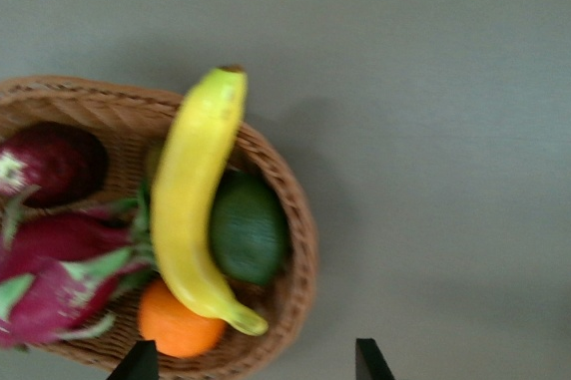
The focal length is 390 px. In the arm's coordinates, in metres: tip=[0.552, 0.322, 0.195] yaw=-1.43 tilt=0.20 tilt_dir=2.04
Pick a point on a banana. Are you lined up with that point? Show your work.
Banana: at (192, 201)
Where the gripper would land: (297, 259)
Error right in the picture ≈ -0.072 m
Error up in the picture ≈ 0.045 m
Picture right, in the arm's axes = (cos(yaw), sin(yaw)) = (cos(-1.43), sin(-1.43)) = (0.140, -0.990)
Picture up, in the arm's axes = (-sin(yaw), cos(yaw)) = (0.990, 0.140)
Move = error right × picture right + error up × picture up = -0.072 × (0.140, -0.990) + 0.045 × (0.990, 0.140) = (0.034, 0.078) m
Target = tip + move = (0.552, 0.322) + (0.034, 0.078) = (0.586, 0.400) m
Length of the move = √(0.034² + 0.078²) = 0.085 m
Lined up (within 0.02 m)? 0.085 ≥ 0.02, so no
